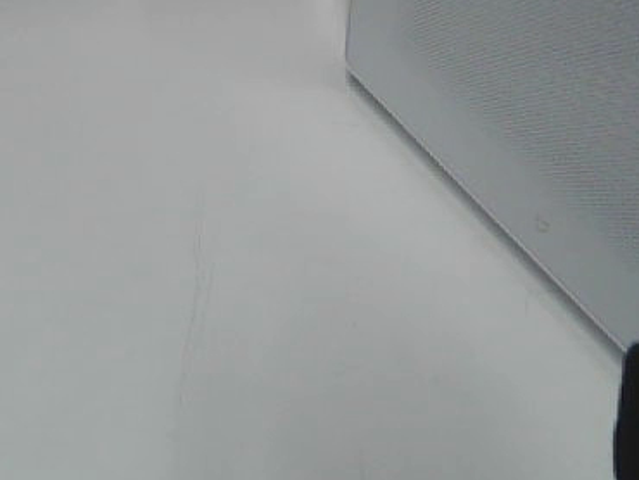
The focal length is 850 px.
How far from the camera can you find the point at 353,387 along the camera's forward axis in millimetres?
407

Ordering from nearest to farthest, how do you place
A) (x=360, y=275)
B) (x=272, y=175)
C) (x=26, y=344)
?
(x=26, y=344) < (x=360, y=275) < (x=272, y=175)

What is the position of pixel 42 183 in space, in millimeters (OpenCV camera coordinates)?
(-158, -32, 482)

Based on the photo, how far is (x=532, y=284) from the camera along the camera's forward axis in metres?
0.448

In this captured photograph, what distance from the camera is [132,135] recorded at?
0.508 m

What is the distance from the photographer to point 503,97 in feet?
1.354

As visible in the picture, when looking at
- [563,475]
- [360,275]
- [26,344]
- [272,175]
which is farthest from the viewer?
[272,175]

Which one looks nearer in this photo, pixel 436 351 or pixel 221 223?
pixel 436 351

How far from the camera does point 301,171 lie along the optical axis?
493 millimetres

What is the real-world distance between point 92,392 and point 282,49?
0.268 metres

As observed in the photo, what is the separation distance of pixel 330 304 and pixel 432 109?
12.6 centimetres

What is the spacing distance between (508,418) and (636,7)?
0.188 metres

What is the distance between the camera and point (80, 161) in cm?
49.4

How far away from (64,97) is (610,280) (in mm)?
337

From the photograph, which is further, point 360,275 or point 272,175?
point 272,175

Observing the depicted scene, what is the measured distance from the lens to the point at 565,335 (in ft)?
1.407

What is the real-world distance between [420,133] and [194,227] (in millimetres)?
142

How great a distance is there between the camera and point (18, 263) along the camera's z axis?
1.465 feet

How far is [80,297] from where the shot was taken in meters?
0.434

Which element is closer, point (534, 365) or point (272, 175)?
point (534, 365)

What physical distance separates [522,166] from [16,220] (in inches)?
10.69

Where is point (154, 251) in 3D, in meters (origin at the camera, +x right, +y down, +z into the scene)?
(-0.088, 0.006, 0.454)

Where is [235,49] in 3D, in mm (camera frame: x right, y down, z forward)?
(-56, -127, 561)
